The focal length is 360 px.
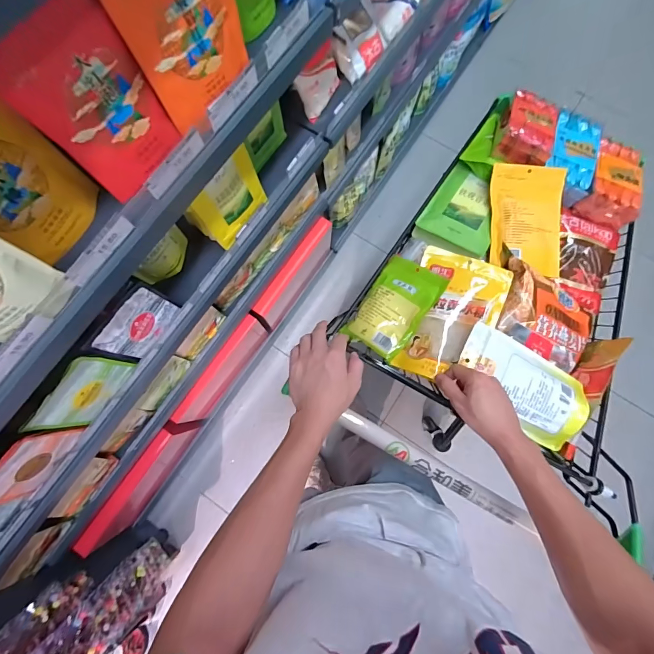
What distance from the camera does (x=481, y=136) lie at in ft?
2.681

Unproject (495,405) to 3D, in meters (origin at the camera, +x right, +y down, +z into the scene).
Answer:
(0.222, 0.102, 0.489)

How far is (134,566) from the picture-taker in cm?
102.2

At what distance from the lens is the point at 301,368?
501 mm

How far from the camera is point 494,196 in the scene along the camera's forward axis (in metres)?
0.727

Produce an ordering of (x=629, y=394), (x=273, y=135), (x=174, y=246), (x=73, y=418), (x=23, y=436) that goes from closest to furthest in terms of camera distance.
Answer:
(x=23, y=436) < (x=73, y=418) < (x=174, y=246) < (x=273, y=135) < (x=629, y=394)

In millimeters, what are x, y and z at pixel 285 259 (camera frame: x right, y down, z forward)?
(-131, -212, 1085)

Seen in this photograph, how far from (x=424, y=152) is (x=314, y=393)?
162.3cm

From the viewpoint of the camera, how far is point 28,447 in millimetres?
559

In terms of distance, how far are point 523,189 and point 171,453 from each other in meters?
1.311

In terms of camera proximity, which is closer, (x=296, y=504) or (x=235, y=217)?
(x=296, y=504)

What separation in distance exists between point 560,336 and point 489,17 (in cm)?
172.8

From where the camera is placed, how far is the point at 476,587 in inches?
15.61

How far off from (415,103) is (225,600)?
165.4cm

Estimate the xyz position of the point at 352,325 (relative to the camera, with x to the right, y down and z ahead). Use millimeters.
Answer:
(45, -6, 666)

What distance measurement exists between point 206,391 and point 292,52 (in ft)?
3.566

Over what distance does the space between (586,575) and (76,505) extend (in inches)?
39.42

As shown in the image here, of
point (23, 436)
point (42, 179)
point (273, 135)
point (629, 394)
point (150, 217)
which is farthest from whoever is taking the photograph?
point (629, 394)

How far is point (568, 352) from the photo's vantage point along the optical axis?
0.664 m

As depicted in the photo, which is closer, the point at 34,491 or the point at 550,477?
the point at 550,477

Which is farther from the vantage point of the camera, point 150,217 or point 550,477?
point 150,217

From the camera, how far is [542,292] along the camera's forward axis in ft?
2.101

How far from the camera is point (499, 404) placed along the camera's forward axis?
491 mm
